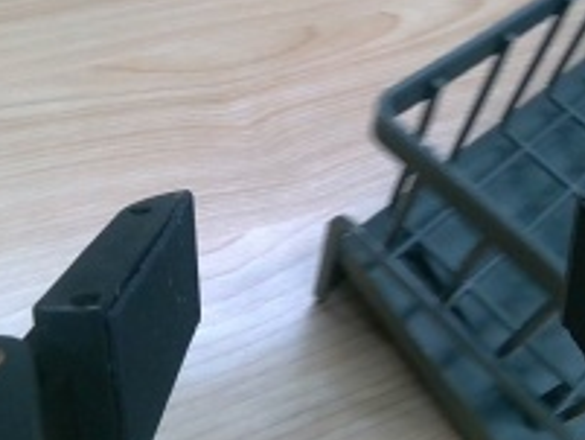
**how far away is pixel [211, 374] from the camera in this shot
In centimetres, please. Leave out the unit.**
21.0

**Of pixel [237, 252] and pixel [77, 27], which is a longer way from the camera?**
pixel [77, 27]

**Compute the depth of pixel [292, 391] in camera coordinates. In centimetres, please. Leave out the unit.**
20.9

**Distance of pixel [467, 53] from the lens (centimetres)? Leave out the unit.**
14.8

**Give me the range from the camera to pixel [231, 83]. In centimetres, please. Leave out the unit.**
27.3

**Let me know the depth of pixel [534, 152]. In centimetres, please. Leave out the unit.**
22.8

